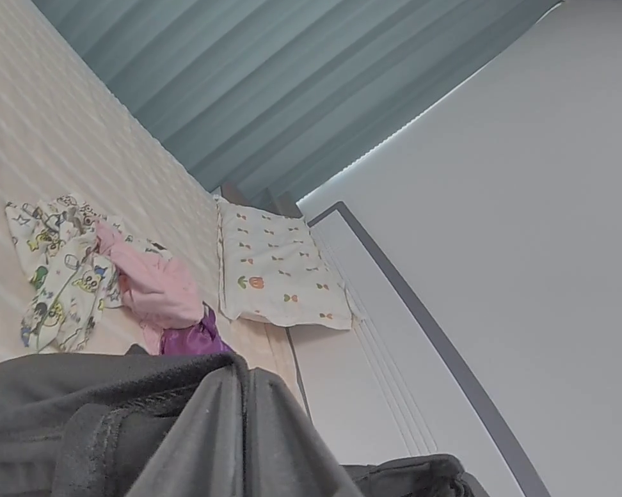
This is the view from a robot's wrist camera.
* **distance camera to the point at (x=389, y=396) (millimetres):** 840
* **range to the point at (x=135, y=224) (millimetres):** 722
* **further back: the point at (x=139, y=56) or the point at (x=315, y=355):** point at (x=139, y=56)
